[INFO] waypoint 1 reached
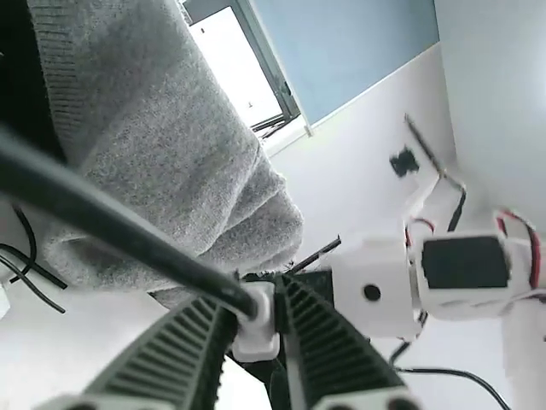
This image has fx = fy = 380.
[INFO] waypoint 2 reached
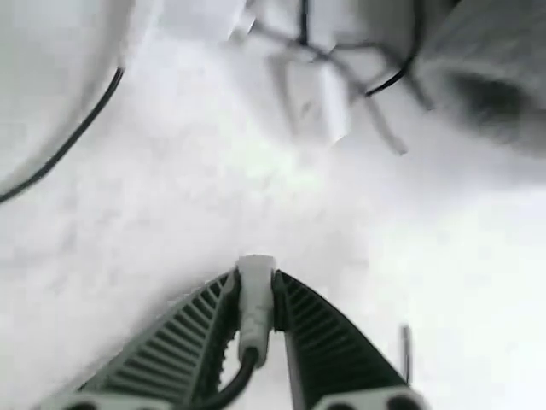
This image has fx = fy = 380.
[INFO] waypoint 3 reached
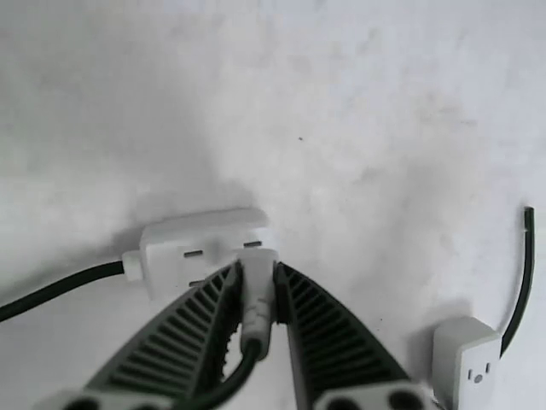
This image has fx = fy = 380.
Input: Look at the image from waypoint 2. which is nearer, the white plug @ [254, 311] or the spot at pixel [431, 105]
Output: The white plug @ [254, 311]
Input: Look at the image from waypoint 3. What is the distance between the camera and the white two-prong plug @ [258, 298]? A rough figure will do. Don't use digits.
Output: Five inches
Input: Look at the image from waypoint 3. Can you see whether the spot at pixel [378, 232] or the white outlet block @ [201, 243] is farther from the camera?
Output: The spot at pixel [378, 232]
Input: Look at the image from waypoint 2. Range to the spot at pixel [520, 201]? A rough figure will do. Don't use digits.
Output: Seventeen inches
